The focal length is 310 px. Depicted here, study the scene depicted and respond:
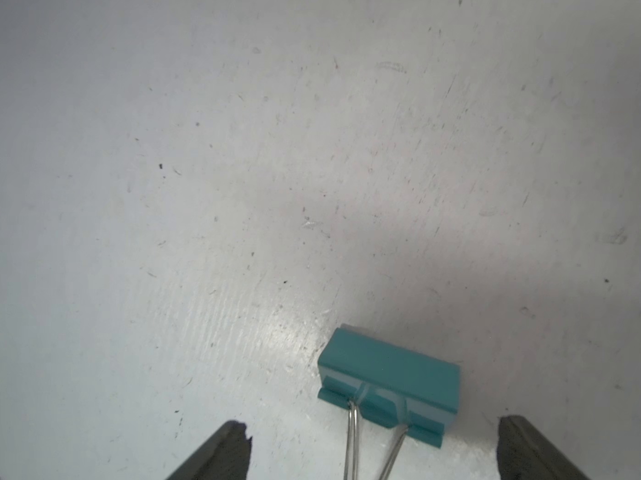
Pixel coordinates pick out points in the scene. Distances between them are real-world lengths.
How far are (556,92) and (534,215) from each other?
38mm

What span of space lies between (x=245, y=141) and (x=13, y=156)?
14.2cm

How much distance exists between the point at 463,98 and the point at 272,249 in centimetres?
9.0

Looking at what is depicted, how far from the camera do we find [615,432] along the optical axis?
8.9 centimetres

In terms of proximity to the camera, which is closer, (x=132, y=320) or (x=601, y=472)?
(x=601, y=472)

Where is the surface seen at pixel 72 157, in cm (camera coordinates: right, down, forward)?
(-12.6, -3.9, 17.1)

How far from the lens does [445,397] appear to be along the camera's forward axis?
96 mm

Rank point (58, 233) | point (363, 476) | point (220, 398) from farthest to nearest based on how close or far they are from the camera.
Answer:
point (58, 233) → point (220, 398) → point (363, 476)

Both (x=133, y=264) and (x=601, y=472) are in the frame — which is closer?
(x=601, y=472)

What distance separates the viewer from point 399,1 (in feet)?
0.377

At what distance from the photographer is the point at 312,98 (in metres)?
0.127

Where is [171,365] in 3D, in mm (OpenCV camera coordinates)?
(-69, 56, 150)

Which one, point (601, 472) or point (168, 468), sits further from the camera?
point (168, 468)

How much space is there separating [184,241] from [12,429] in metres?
0.150

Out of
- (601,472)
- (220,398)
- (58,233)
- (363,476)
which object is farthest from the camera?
(58,233)

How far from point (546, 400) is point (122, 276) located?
0.187 m

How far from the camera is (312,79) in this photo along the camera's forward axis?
0.416ft

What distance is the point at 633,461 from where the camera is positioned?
88 mm

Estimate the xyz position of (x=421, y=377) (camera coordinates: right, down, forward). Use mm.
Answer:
(35, 44, 102)

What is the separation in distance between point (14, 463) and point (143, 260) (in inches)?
5.44

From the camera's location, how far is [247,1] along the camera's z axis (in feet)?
0.450

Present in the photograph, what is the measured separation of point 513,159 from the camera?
0.101 metres

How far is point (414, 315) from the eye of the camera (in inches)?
4.40
